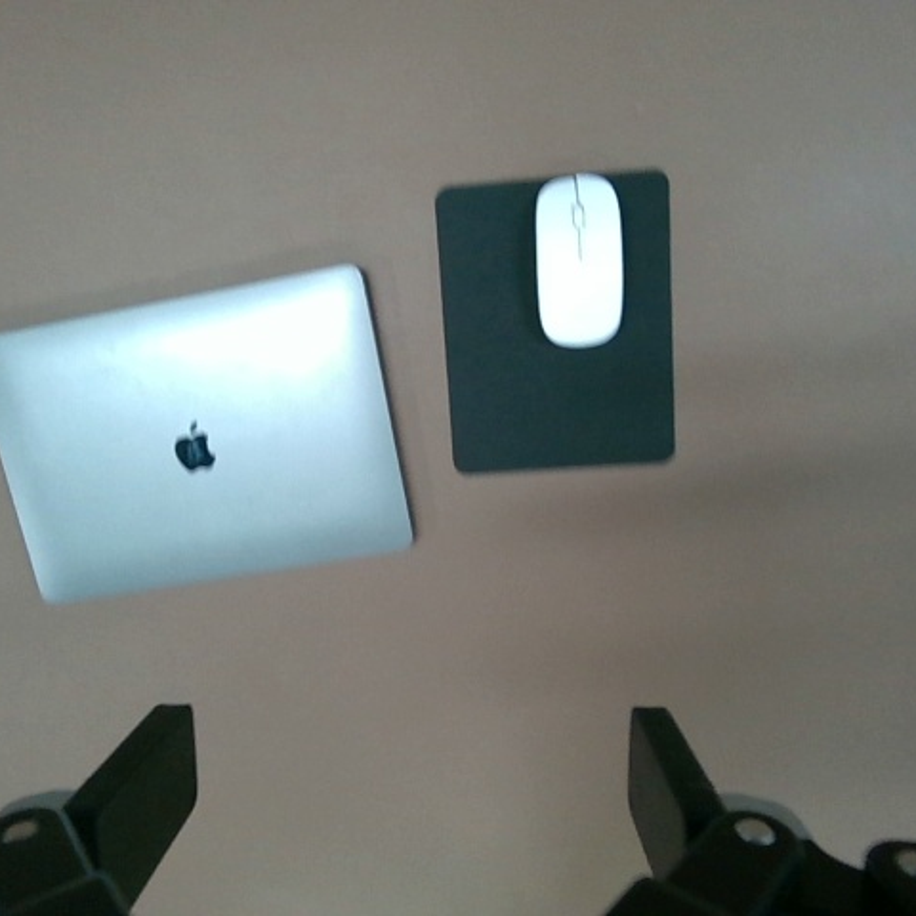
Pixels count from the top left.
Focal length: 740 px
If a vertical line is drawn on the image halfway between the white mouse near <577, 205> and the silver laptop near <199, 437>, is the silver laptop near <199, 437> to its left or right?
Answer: Left
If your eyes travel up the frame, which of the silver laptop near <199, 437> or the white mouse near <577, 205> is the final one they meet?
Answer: The white mouse
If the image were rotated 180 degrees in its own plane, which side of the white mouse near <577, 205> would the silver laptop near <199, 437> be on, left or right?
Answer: Right
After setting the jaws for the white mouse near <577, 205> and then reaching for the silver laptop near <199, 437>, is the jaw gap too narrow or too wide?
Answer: Too narrow
